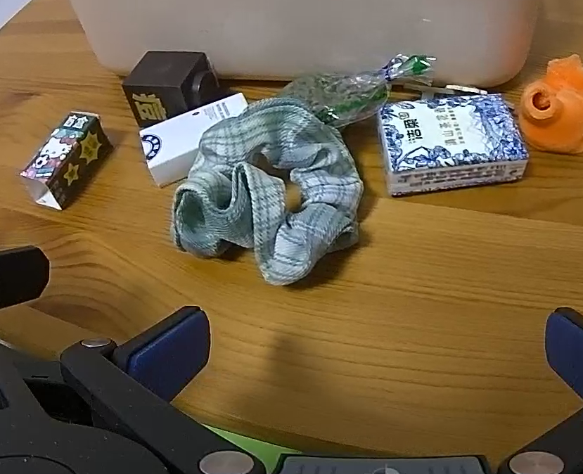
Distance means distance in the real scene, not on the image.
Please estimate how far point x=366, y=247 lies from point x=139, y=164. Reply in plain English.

13.4 centimeters or so.

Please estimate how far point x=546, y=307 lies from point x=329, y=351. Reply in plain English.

8.7 centimeters or so.

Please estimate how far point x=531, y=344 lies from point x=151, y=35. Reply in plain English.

25.2 centimeters or so.

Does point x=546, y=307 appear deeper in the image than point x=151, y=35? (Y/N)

N

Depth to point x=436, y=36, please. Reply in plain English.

It's roughly 23.5 centimeters from the lens.

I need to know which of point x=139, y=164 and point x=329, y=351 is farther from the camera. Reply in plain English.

Point x=139, y=164 sits farther back.

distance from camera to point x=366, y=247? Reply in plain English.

Around 22.1 centimeters.

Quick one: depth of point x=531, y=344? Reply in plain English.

Roughly 18.1 centimeters.

